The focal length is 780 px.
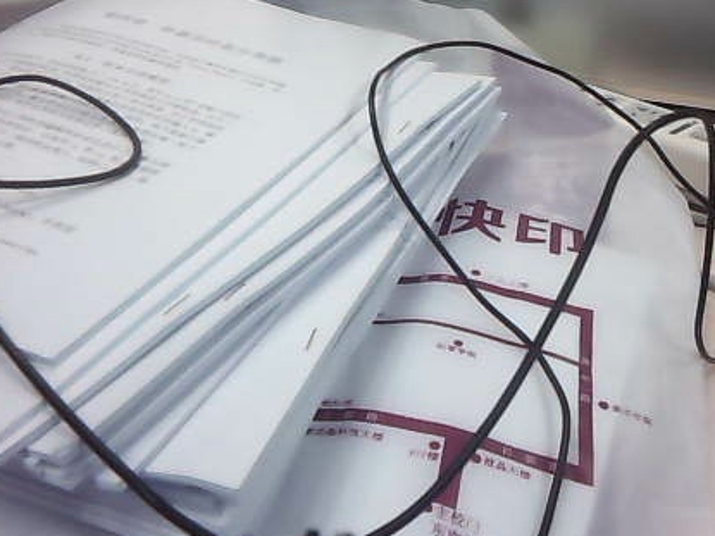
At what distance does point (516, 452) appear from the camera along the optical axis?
10.44 inches

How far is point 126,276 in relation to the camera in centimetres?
24.7

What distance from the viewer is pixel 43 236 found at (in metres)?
0.261

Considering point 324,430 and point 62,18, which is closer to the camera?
point 324,430

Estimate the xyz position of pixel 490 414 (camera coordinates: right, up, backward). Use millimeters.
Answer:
(47, -52, -277)

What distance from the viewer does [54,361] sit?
21.5cm

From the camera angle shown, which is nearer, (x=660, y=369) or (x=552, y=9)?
(x=660, y=369)

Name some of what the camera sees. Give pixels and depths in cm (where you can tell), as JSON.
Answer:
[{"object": "black cable", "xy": [552, 316]}, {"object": "printed plastic bag", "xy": [529, 388], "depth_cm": 29.1}]

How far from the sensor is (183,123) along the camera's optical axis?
33.2 cm

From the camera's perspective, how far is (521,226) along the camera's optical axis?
1.249ft

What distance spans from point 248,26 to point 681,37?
1.286ft

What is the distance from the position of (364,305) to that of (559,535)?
98mm

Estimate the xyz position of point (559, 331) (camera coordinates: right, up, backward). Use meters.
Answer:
(0.083, -0.026, -0.320)

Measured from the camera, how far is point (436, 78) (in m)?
0.396

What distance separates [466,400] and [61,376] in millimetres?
137

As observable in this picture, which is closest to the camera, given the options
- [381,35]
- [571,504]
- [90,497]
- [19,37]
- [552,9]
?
[90,497]

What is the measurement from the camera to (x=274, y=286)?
0.258 m

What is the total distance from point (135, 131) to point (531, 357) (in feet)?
0.598
